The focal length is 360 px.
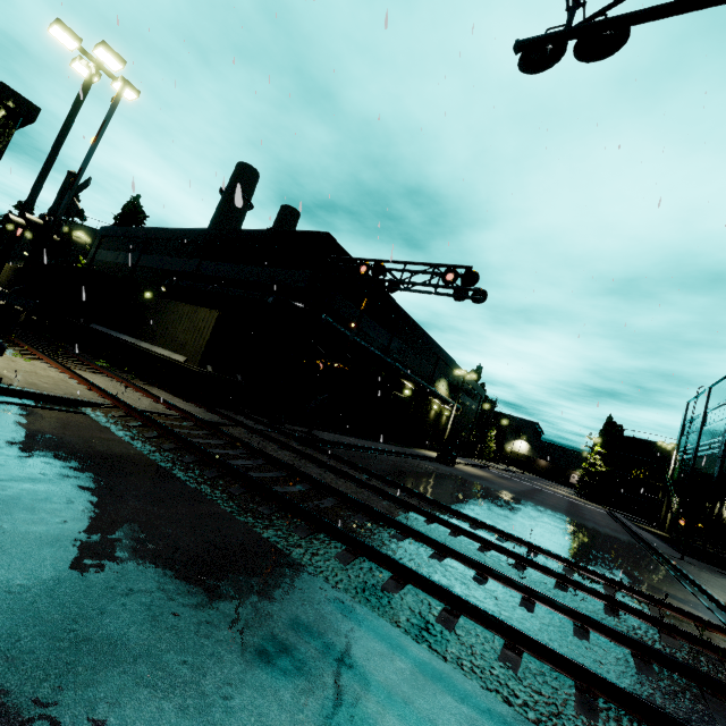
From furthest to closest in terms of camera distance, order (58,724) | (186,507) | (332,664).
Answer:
(186,507) > (332,664) > (58,724)

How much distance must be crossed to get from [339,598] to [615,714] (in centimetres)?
318

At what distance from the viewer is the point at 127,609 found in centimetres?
327

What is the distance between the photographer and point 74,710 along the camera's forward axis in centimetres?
230

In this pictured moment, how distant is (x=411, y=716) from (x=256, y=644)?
4.91ft

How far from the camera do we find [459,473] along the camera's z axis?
29.1m

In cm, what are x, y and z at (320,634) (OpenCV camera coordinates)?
(-45, 287, 383)

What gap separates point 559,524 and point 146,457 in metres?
19.8

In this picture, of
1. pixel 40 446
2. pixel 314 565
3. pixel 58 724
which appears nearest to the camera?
pixel 58 724

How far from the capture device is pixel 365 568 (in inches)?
213

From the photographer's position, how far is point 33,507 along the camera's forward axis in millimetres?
4352

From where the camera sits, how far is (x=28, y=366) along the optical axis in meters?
11.2

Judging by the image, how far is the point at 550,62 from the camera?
562 centimetres

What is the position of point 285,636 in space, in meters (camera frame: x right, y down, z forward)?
(-0.77, 2.73, 3.62)

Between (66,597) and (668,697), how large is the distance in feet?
23.1

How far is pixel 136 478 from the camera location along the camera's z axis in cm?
627

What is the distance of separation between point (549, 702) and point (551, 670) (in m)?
0.56

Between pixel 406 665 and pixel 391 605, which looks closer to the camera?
pixel 406 665

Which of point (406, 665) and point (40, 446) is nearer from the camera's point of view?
point (406, 665)

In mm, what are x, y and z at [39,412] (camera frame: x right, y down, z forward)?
(-7165, 1092, 8031)

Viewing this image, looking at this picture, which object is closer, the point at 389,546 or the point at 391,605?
the point at 391,605

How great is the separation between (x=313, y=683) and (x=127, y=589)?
6.51 ft

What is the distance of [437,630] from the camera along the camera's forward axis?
4.46m
